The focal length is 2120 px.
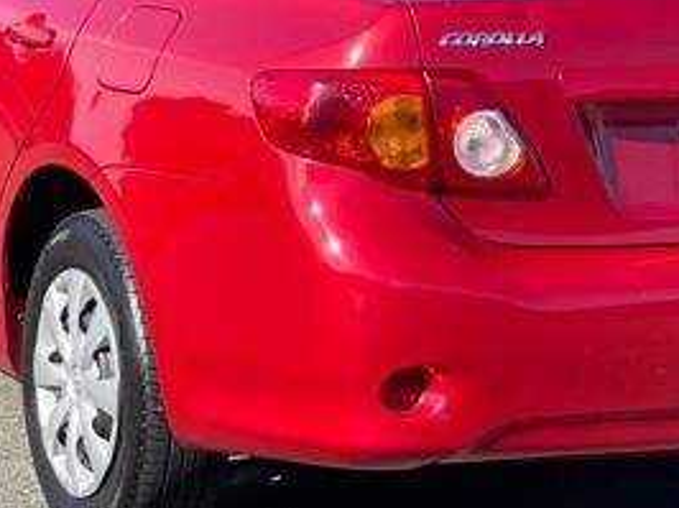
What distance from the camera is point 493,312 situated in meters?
3.71

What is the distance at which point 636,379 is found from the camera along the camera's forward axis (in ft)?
12.5

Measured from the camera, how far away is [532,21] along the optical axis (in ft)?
12.4

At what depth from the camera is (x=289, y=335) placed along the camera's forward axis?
3806 mm

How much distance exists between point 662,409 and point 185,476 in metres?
0.97

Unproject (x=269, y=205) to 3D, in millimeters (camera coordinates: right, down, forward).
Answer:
(-125, -87, 3786)

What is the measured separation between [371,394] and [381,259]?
0.80ft

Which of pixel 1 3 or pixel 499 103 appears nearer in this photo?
pixel 499 103

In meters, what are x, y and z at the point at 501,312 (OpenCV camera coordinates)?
(0.28, 0.10, 3.71)

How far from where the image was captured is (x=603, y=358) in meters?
3.77

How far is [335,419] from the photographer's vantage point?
380 centimetres

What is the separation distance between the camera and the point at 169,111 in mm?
4025

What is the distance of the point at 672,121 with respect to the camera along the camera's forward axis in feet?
12.7

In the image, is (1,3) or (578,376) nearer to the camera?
(578,376)

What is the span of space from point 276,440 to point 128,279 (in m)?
0.49

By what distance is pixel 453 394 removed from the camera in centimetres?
374

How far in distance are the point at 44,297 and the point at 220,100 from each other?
823 mm

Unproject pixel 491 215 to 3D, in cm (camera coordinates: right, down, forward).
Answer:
(27, -7, 375)

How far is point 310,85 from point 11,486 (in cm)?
155

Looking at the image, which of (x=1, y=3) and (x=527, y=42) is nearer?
(x=527, y=42)

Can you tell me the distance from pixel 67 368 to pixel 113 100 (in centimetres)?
61
